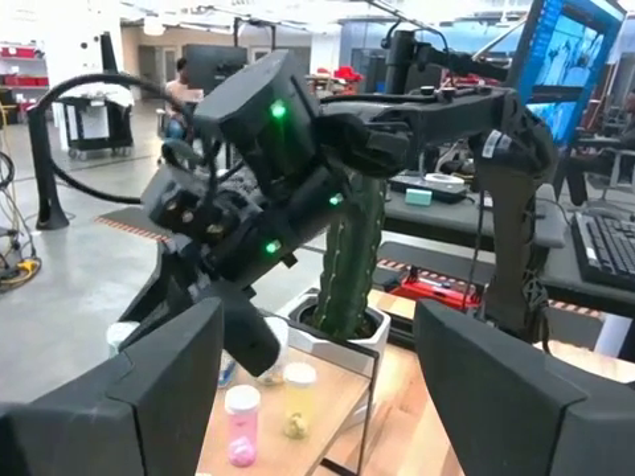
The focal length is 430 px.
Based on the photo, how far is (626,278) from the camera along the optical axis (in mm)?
878

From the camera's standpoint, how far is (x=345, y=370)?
18.08 inches

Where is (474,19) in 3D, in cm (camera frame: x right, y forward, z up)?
(157.3, 446.9, 221.4)

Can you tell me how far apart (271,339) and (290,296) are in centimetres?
227.1

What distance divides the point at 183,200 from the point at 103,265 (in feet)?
9.200

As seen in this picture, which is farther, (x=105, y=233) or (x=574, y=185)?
(x=574, y=185)

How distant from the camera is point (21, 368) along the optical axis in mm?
1766

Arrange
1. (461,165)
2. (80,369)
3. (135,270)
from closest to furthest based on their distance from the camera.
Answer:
(461,165), (80,369), (135,270)

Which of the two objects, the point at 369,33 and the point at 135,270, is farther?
the point at 369,33

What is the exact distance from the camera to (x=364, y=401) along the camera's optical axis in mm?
444

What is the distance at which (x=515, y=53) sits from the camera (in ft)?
2.645

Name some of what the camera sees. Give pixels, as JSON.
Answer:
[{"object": "bottle", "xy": [277, 333]}]

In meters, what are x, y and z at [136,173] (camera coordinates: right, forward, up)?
(-1.930, 4.425, 0.685)

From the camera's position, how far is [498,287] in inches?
25.10

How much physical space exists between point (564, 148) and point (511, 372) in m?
1.472

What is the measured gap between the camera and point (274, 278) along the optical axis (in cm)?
272.7

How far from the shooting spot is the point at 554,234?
94.3cm

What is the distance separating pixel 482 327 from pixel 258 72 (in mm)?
249
